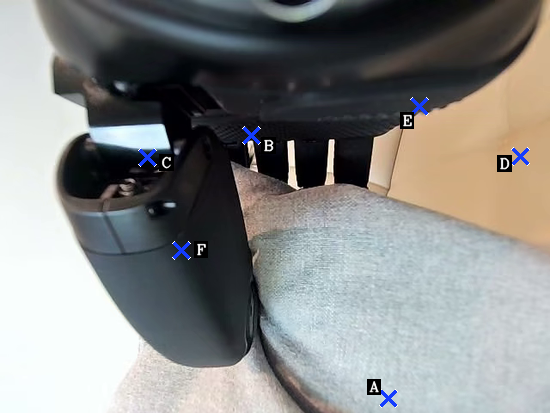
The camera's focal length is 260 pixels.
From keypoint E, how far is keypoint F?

2.3 in

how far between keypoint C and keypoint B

1.5 in

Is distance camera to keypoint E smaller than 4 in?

Yes

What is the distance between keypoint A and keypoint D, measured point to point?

18.4 in

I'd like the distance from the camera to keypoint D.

15.3 in

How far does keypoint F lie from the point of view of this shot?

2.1 in

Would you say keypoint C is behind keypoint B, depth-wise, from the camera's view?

No

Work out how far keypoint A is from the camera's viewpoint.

3.4 in

